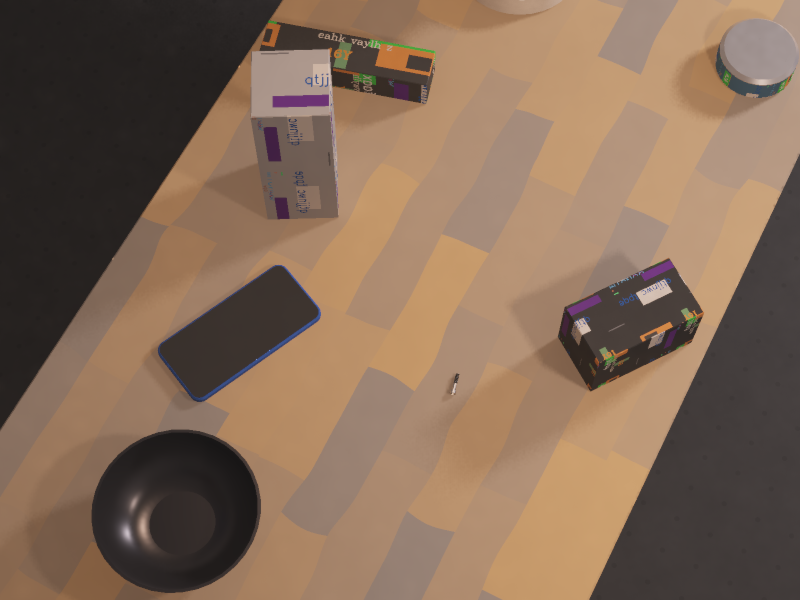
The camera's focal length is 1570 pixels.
Relative to the camera, the box seen at [629, 324] sits at a depth of 1.5 metres.
Of the pair the surface at [132, 121] and the can seen at [756, 58], the one farther out is the surface at [132, 121].
The distance from the camera to the surface at [235, 502] comes out to 1.5 metres.
In this image, the depth of the bowl seen at [176, 511] is roughly 1.5 metres.
From where the picture was taken, the surface at [790, 74] is about 1.7 metres away.
Relative to the camera, the surface at [326, 302] sits at a depth of 1.6 metres.
From the viewpoint of this photo, the surface at [450, 470] is 1.5 metres away.
Taking depth into account, the bowl seen at [176, 511] and the can seen at [756, 58] are 0.8 metres apart.
